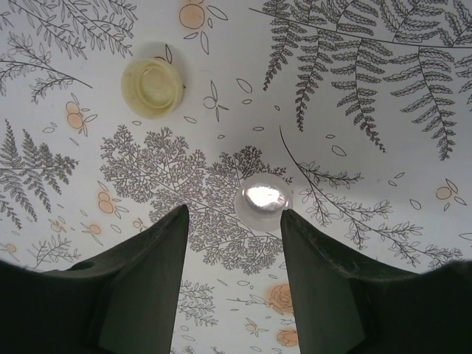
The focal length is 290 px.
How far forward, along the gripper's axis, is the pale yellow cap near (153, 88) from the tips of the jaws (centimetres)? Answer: Approx. 5.4 centimetres.
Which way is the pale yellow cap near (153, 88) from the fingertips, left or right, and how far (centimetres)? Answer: Left 4.4 centimetres.
